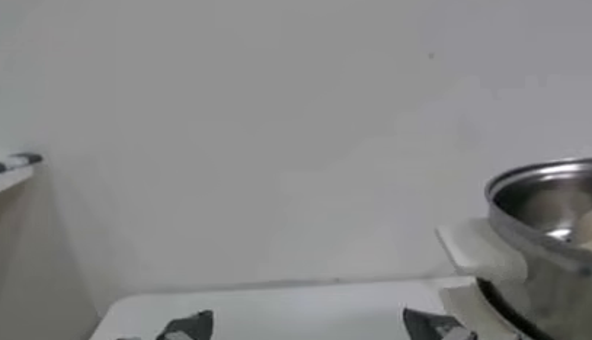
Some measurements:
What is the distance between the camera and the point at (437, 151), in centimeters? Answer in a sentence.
The point at (437, 151) lies at roughly 68.0 cm from the camera.
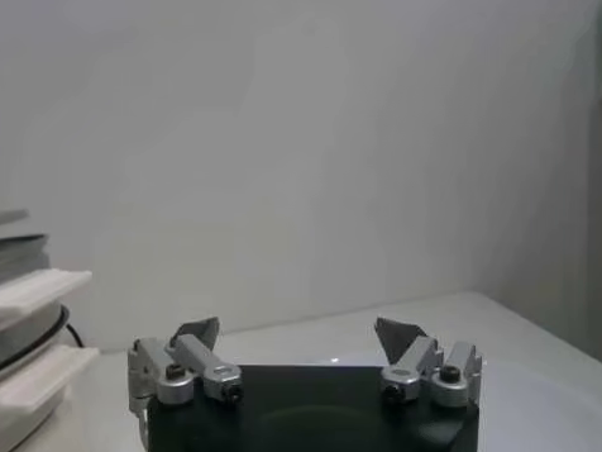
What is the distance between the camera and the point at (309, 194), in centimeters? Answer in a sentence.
The point at (309, 194) lies at roughly 62.0 cm from the camera.
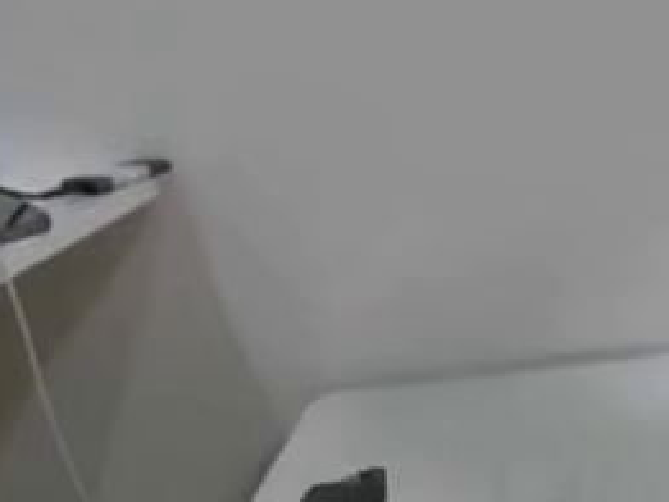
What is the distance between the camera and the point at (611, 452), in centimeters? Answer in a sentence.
The point at (611, 452) lies at roughly 56.2 cm from the camera.
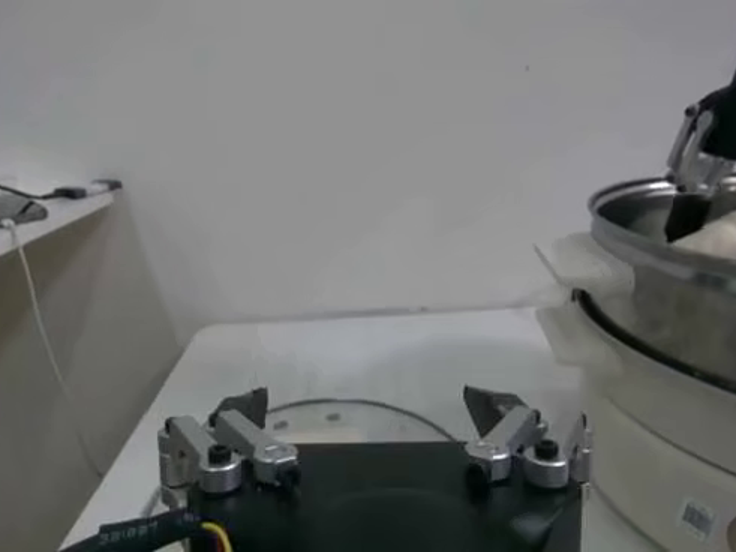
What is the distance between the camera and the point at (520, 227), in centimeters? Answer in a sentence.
The point at (520, 227) lies at roughly 69.7 cm from the camera.
